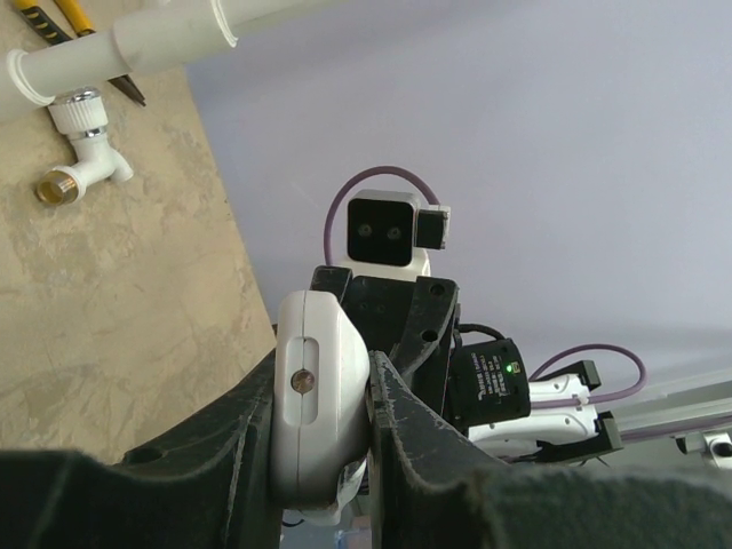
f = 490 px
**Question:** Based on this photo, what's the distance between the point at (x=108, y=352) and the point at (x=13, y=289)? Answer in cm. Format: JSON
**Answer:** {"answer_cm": 9.2}

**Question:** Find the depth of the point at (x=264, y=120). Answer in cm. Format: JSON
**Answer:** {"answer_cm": 71.2}

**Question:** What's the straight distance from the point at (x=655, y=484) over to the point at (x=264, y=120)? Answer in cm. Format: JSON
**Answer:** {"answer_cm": 73.9}

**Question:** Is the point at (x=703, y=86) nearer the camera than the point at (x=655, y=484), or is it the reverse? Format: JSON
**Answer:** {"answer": "point at (x=655, y=484)"}

